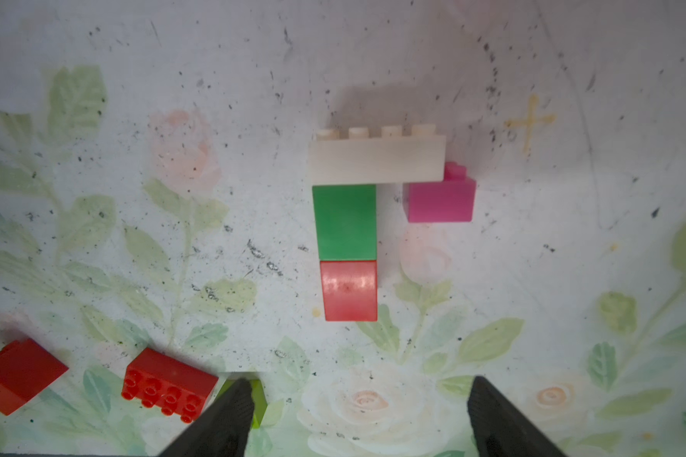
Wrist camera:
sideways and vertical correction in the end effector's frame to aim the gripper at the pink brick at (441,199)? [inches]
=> Right by 1.5 inches and up by 1.9 inches
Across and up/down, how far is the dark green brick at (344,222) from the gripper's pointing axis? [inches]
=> Left by 0.4 inches and up by 1.4 inches
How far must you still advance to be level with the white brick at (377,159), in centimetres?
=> 6.2 centimetres
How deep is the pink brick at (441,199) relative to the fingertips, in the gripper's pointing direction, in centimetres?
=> 6.0 centimetres
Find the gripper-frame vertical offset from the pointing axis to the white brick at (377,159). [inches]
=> Up by 2.6 inches
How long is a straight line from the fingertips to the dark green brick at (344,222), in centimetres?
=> 7.1 centimetres
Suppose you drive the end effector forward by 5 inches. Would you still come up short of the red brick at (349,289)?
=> No
